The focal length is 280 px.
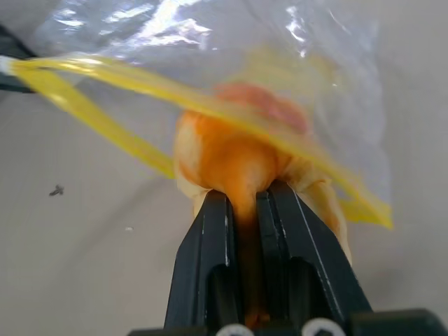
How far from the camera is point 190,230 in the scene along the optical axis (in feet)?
0.23

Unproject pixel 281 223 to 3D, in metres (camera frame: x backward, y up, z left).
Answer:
(-0.066, -0.013, -0.015)

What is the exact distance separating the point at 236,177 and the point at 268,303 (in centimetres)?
3.3

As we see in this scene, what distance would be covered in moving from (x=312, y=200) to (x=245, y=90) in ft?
0.15

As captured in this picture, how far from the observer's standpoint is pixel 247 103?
8.8cm

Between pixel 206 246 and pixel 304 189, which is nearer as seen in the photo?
pixel 206 246

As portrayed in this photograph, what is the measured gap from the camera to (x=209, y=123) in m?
0.08

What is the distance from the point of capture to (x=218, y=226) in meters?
0.07

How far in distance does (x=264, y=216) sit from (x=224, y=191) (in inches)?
0.57

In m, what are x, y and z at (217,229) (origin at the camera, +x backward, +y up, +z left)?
(-0.066, -0.015, 0.001)

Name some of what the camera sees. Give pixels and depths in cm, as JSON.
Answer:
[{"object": "orange snack", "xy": [235, 158], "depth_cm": 7.9}]

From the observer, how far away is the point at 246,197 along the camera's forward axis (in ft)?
0.24

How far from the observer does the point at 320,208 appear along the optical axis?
0.10 meters

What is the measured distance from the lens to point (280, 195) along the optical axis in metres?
0.07

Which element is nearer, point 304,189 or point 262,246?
point 262,246

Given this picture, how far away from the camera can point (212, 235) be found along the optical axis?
6.5 cm
